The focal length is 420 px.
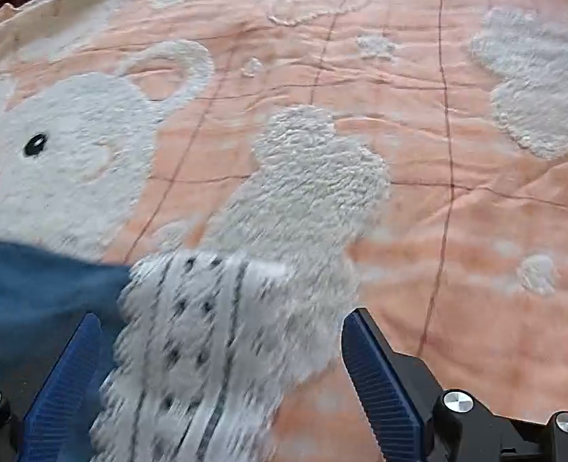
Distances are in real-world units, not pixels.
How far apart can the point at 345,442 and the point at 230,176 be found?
0.492ft

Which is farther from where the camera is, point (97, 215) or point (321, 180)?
point (97, 215)

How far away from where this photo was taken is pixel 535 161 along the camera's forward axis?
182 mm

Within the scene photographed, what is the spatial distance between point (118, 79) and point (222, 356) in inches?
10.86

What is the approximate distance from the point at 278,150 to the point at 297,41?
11.3 centimetres

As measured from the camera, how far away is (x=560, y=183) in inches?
6.75

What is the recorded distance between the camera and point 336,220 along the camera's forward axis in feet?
0.633

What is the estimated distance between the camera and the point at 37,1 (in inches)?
19.22

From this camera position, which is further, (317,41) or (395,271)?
(317,41)

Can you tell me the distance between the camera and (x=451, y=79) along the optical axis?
8.95 inches

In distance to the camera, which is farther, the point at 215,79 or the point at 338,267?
the point at 215,79

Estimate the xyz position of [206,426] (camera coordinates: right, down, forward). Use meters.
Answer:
(-0.026, 0.070, 0.136)

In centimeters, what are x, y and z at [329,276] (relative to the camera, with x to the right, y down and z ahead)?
(2.0, 1.9, 17.8)

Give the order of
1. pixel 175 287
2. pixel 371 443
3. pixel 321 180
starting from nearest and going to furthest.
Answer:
pixel 371 443
pixel 175 287
pixel 321 180

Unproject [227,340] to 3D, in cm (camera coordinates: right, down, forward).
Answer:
(-2.0, 4.0, 15.0)

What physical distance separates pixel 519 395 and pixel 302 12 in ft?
1.008

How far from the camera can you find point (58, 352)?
8.4 cm

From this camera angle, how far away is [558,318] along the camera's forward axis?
0.455 ft

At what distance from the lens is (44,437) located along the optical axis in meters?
0.066

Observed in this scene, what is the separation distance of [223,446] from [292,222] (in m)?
0.107

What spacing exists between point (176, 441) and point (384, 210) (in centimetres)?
13.1

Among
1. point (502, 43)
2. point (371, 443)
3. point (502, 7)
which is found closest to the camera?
point (371, 443)

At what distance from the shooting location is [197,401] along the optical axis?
0.143 m
